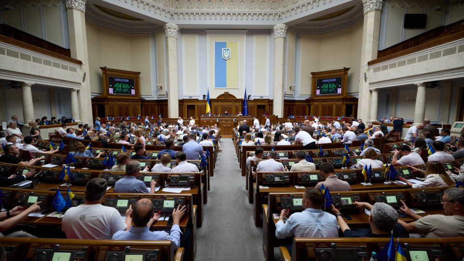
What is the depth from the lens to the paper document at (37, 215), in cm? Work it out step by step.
Edge pixels: (29, 214), (44, 215)
Actual span across the line of sight ≈ 20.4 cm
Span in pixels = √((44 - 29)² + (215 - 214)²) = 15 px
Focal length ≈ 210 px
Distance = focal length · actual span / span in pixels = 210 · 20.4 / 15 = 285.6 cm
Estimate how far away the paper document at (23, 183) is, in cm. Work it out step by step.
Edge pixels: (13, 185), (32, 180)
Actual span across the line of sight ≈ 34.4 cm
Span in pixels = √((32 - 13)² + (185 - 180)²) = 20 px
Distance = focal length · actual span / span in pixels = 210 · 34.4 / 20 = 361.2 cm
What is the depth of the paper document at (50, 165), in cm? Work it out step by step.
Edge pixels: (42, 165), (58, 165)
Actual span across the line of sight ≈ 37.0 cm
Span in pixels = 58 - 42 = 16 px
Distance = focal length · actual span / span in pixels = 210 · 37.0 / 16 = 485.6 cm
